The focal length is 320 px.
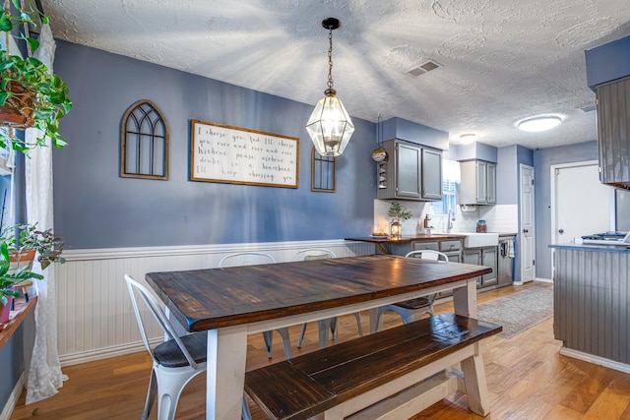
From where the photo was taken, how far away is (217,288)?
5.11 ft

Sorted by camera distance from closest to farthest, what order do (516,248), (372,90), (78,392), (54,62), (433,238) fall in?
(78,392), (54,62), (372,90), (433,238), (516,248)

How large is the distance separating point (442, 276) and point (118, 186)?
99.4 inches

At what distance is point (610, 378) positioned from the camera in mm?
2264

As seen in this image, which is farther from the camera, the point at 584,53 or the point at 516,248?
the point at 516,248

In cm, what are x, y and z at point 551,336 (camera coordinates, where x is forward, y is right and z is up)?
(304, 223, -120)

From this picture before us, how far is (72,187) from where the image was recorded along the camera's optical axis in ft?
8.06

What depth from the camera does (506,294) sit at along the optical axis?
4.72m

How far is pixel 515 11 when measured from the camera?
210 cm

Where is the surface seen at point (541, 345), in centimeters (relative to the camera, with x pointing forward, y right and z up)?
(283, 200, -119)

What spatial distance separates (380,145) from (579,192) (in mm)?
3660

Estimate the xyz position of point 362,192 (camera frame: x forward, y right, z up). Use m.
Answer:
(4.30, 0.64, 0.24)

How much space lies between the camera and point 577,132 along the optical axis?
4785mm

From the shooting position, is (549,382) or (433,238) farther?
(433,238)

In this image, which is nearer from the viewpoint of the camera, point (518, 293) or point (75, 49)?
point (75, 49)

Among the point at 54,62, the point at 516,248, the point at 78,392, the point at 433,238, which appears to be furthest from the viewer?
the point at 516,248

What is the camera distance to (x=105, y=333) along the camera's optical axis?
256 cm

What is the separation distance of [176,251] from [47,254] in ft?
4.74

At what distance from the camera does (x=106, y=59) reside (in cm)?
261

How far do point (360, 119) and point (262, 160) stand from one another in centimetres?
163

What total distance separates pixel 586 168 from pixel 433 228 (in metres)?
2.71

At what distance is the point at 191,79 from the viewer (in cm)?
300

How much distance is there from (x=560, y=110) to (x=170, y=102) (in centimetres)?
441
